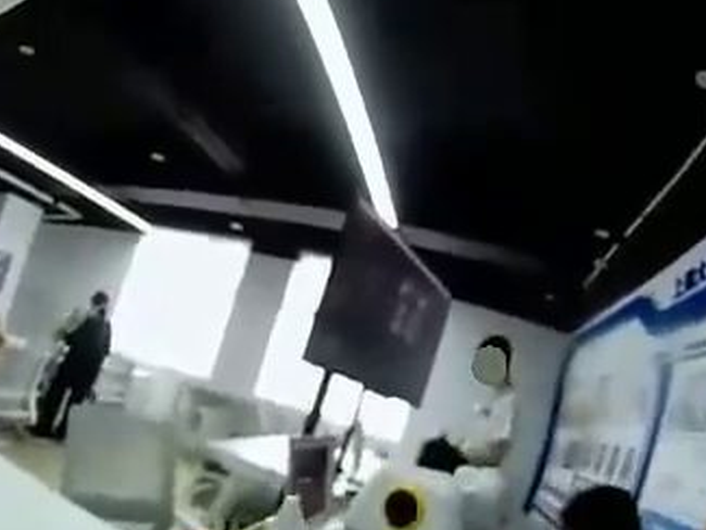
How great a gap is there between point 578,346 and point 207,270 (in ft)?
13.102

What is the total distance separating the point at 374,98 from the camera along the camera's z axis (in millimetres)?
2466

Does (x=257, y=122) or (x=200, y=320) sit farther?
(x=200, y=320)

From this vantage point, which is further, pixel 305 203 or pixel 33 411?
pixel 305 203

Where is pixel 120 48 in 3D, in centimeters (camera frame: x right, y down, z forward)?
(-128.1, -136.7, 228.3)

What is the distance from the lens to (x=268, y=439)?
2774 mm

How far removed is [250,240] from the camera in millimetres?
5097

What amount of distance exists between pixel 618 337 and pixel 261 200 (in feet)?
10.700

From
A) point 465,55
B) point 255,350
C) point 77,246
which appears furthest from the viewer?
point 77,246

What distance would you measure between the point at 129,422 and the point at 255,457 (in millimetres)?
907

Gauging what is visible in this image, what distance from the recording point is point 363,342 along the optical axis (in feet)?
3.289

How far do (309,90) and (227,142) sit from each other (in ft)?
3.448

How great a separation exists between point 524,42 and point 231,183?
118.97 inches

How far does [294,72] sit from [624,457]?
281.3cm

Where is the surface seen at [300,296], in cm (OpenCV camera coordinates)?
(-55.3, 33.6, 487.1)

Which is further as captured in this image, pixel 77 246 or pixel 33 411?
pixel 77 246

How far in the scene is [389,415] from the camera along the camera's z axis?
4.138 m

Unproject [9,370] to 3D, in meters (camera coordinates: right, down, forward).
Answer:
(-2.053, 0.561, 2.156)

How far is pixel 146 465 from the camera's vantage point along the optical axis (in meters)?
1.373

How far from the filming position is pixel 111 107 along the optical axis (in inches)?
117.01

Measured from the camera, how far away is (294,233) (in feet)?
15.300

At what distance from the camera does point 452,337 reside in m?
4.452

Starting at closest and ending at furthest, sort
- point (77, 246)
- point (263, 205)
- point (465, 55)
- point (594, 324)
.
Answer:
point (465, 55)
point (594, 324)
point (263, 205)
point (77, 246)
